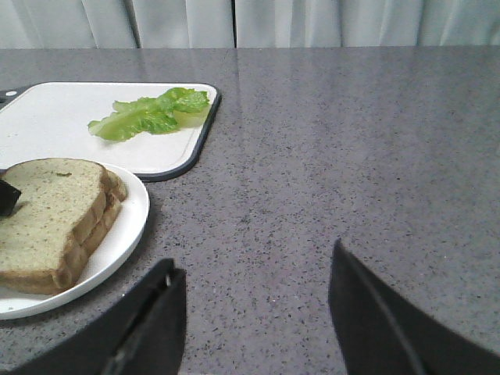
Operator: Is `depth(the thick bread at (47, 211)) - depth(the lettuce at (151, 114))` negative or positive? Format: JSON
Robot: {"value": "negative"}
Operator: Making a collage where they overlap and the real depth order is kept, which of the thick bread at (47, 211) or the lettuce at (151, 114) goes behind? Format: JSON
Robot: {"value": "the lettuce"}
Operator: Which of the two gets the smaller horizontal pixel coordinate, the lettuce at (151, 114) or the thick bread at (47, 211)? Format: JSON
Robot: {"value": "the thick bread"}
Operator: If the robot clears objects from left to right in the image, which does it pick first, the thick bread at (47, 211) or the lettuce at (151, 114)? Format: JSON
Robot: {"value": "the thick bread"}
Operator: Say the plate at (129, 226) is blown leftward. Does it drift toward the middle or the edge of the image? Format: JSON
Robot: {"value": "the edge"}
